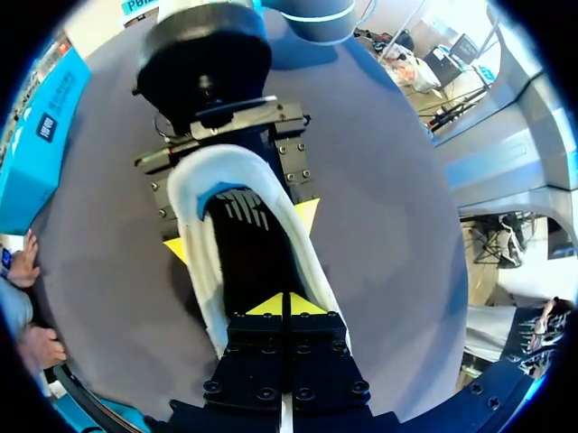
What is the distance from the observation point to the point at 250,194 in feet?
0.44

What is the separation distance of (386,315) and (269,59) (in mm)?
262

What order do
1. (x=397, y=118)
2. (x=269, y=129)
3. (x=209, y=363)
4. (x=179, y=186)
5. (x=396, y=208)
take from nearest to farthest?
1. (x=179, y=186)
2. (x=269, y=129)
3. (x=209, y=363)
4. (x=396, y=208)
5. (x=397, y=118)

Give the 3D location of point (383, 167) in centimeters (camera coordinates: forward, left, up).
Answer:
(21.1, -12.0, 6.7)

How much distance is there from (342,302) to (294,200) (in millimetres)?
127

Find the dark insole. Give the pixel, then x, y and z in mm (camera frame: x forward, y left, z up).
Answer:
[248, 261], at (143, 30, -31)

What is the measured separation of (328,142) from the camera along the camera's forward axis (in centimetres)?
20.3

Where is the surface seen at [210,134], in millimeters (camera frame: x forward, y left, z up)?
(106, 49, 55)

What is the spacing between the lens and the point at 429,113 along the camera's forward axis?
1.31 m

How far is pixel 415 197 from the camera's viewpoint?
8.46 inches

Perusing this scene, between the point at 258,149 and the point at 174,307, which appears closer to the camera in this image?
the point at 258,149

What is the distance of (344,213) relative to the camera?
0.643 ft

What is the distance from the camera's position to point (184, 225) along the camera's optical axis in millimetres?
85

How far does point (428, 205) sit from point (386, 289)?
13.5 centimetres

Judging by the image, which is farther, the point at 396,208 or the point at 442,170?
the point at 442,170

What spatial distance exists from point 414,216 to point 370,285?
0.11m

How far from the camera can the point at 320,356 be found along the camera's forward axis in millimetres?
61

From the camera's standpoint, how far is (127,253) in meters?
0.16
